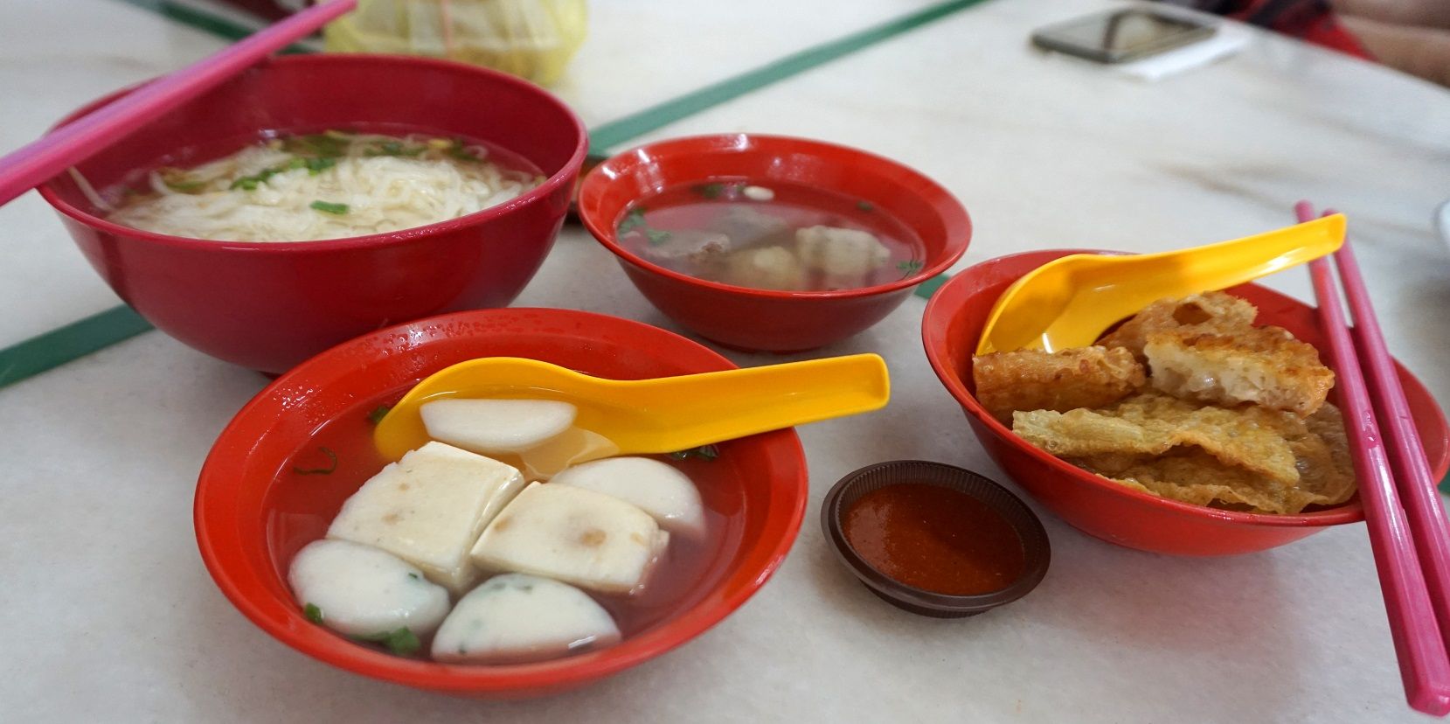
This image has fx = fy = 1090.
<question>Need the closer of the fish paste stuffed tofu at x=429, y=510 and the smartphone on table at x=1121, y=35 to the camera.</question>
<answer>fish paste stuffed tofu</answer>
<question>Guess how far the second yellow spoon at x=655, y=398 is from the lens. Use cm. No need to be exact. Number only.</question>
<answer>28</answer>
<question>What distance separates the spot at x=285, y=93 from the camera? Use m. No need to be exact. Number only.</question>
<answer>0.39</answer>
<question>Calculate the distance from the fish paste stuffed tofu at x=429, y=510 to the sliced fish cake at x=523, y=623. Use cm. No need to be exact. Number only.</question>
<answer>4</answer>
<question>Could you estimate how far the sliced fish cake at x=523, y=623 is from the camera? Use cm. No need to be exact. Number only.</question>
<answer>23</answer>
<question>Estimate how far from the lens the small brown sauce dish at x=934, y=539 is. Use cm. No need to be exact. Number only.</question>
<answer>28</answer>
